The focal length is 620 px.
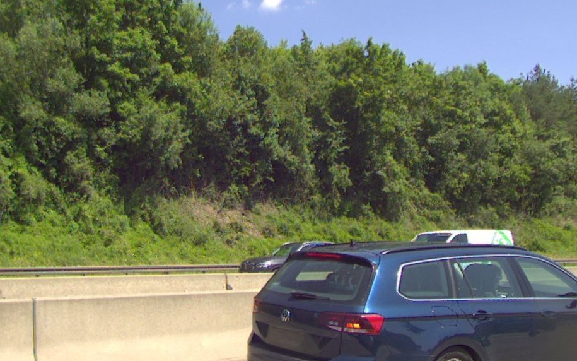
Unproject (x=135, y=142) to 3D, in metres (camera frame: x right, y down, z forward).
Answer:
(-9.22, -2.18, 36.63)

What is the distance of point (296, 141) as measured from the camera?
45760 mm

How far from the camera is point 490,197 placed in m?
59.9

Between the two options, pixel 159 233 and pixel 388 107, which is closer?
pixel 159 233

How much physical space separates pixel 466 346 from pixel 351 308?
1339mm

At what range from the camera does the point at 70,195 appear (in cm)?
3583

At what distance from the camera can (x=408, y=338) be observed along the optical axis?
4.77 m

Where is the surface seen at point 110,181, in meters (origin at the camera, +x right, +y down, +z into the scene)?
(-10.83, 0.03, 36.77)

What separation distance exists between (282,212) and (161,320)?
3682 centimetres

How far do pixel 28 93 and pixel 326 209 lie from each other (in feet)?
75.0

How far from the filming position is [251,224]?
40917 millimetres

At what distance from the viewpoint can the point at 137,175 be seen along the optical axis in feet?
126

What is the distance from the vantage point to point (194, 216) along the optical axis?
126 ft

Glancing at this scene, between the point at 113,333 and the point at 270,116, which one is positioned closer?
the point at 113,333

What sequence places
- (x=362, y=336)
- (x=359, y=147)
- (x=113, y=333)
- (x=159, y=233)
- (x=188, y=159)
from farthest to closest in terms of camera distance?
(x=359, y=147), (x=188, y=159), (x=159, y=233), (x=113, y=333), (x=362, y=336)

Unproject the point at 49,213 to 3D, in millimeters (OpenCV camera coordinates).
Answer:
(-13128, 1674, 32766)

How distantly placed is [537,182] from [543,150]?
5.89 m

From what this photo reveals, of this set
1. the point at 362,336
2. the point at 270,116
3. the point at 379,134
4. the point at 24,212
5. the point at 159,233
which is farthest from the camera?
the point at 379,134

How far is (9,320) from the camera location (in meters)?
5.59

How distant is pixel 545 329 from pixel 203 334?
341 cm

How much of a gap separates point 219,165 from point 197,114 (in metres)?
4.94

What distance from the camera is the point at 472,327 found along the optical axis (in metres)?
5.27

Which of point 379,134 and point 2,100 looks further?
point 379,134
